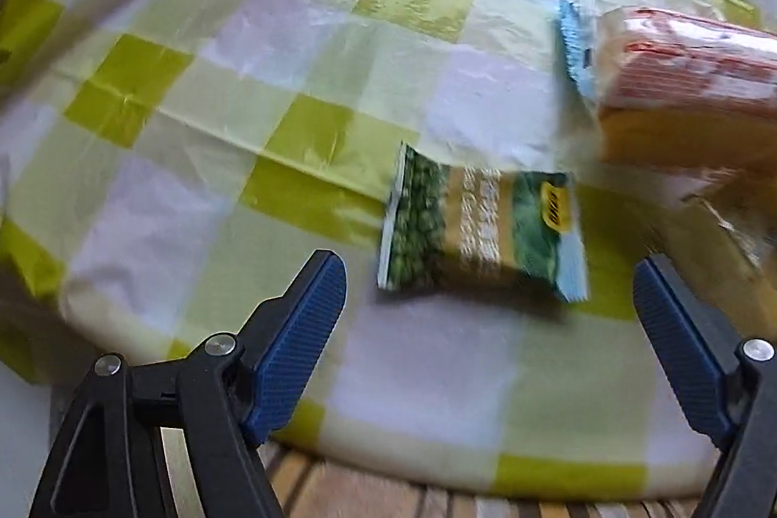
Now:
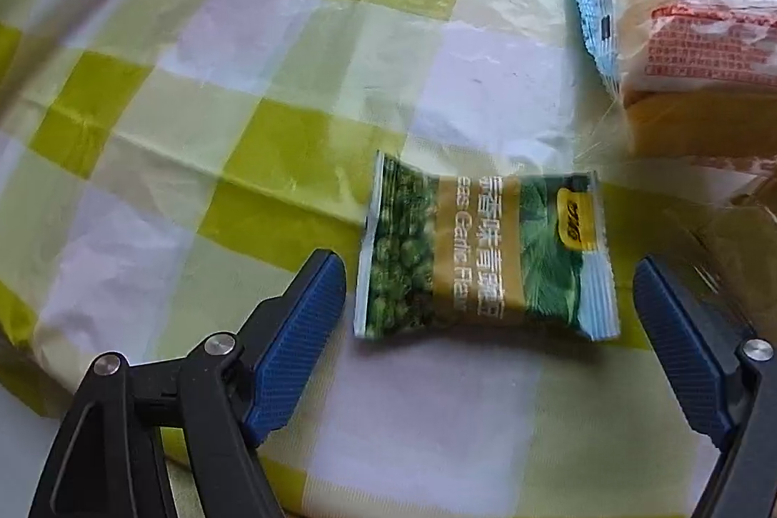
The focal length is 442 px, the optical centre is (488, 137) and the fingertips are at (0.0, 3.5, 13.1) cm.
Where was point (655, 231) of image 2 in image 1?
[620, 221]
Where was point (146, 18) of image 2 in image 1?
[184, 12]
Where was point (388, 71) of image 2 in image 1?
[404, 80]
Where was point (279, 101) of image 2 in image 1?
[313, 97]
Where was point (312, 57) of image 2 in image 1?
[340, 63]
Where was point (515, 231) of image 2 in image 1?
[509, 211]
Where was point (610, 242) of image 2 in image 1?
[583, 226]
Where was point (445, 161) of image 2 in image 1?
[452, 155]
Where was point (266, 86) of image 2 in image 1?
[301, 83]
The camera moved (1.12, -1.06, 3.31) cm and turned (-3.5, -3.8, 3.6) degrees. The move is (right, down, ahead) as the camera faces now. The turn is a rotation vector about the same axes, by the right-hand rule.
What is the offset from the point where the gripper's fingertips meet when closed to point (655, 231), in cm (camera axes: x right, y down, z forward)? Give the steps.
Same point in image 1: (620, 221)
Lens distortion: small
With the camera's turn undone = (620, 221) rotated by (3.5, 3.8, -3.6) degrees = (656, 185)
Parallax in y = 185 − 231 = -46 px
Pixels from centre = 185 − 137 = 48 px
Depth = (focal length × move down − pixels from centre × move ahead) / parallax = (442 × (-1.06) − 48 × 3.31) / (-46) = (-468.52 − 158.88) / (-46) = -627.4 / (-46) = 13.6 cm
Right of the camera ≈ 5.5 cm
Down from the camera ≈ 3.1 cm
Offset = (right, down, depth) − fingertips = (5.5, 3.1, 13.6) − (0.0, 3.5, 13.1) = (5.5, -0.4, 0.5) cm
Between the fingers? no
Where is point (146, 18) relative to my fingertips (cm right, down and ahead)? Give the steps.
Same point in image 1: (184, 12)
Lens distortion: too large to triangulate
Depth by eye ≈ 15.3 cm
Right of the camera ≈ -15.8 cm
Down from the camera ≈ -5.5 cm
Offset = (right, down, depth) − fingertips = (-15.8, -5.5, 15.3) − (0.0, 3.5, 13.1) = (-15.8, -9.0, 2.2) cm
Between the fingers? no
